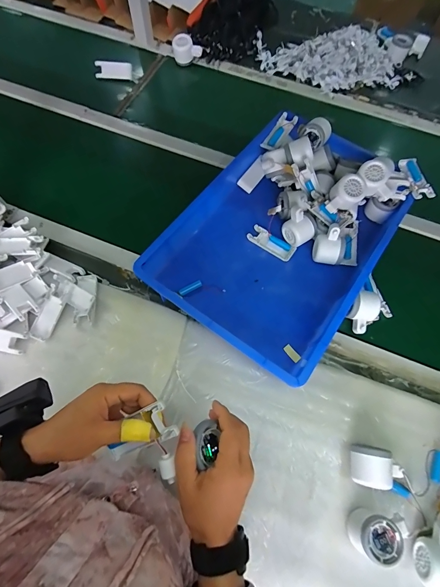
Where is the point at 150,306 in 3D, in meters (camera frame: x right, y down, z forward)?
(-0.134, 0.026, 0.583)

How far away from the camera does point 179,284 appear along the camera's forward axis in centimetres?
60.8

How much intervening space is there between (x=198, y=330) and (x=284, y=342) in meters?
0.166

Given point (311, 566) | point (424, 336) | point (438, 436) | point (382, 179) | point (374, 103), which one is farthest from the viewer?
point (374, 103)

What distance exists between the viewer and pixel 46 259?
1.954 feet

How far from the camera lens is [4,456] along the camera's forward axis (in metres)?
0.291

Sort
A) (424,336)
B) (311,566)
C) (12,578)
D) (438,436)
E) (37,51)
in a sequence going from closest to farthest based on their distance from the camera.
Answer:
(12,578), (311,566), (438,436), (424,336), (37,51)

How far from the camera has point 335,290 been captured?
62.0cm

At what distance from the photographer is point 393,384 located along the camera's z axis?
55.8cm

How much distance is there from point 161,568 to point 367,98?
1101 mm

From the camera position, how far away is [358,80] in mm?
874

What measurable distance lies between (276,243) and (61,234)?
0.468 meters

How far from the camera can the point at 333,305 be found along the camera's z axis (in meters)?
0.607

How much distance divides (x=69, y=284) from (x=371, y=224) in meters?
0.663

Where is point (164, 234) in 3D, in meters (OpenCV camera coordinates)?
(-0.107, -0.114, 0.585)

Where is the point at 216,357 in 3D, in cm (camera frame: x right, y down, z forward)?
(-0.7, 12.0, 56.4)

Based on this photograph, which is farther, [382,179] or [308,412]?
[382,179]

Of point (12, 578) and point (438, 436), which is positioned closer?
point (12, 578)

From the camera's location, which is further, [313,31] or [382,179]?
[313,31]

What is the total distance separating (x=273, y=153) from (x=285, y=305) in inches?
13.15

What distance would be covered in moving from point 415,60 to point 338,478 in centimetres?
121.4

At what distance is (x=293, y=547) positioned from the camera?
1.510 feet

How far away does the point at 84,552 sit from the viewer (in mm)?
235
